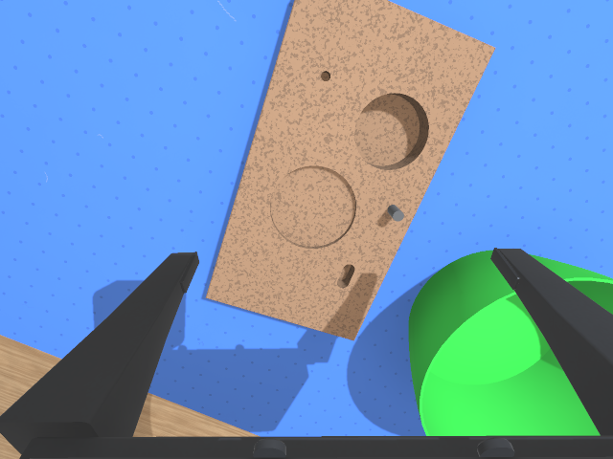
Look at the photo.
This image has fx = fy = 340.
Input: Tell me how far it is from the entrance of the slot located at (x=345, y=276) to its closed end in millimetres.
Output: 10
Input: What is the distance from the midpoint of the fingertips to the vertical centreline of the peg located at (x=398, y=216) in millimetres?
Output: 33
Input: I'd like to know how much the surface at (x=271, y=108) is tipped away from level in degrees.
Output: 0
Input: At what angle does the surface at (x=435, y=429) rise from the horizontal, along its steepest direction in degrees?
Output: 82
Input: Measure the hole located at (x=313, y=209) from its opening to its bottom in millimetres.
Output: 3
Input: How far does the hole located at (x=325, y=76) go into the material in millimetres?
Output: 7
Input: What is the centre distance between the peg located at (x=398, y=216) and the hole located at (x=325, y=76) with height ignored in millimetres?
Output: 71
